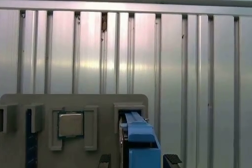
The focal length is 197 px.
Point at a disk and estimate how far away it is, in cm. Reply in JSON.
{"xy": [143, 148], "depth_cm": 12.7}
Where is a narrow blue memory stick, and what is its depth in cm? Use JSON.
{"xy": [28, 153], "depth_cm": 25.0}
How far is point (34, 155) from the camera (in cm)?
26.4
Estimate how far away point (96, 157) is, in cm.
27.3
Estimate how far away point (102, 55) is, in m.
0.290
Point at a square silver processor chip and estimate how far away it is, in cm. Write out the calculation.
Position in the image: (70, 124)
Edge pixels: (71, 112), (71, 137)
Apparent size = 137 − 112 = 25 px
True size ≈ 3.3 cm
Distance from the camera = focal length × true size / apparent size = 197 × 3.3 / 25 = 26.0 cm
